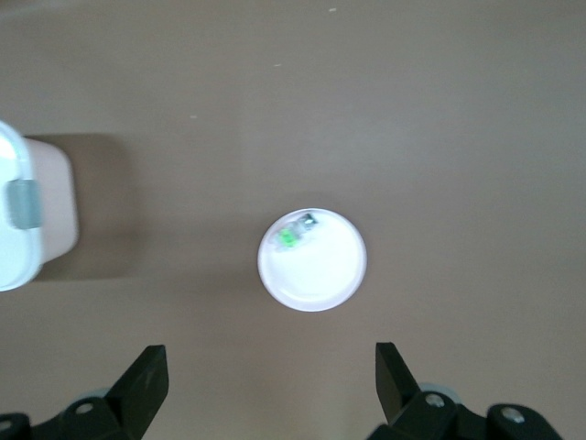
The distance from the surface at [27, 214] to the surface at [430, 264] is 634 mm.
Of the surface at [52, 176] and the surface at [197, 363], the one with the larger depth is the surface at [197, 363].
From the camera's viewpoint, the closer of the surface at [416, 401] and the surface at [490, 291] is the surface at [416, 401].
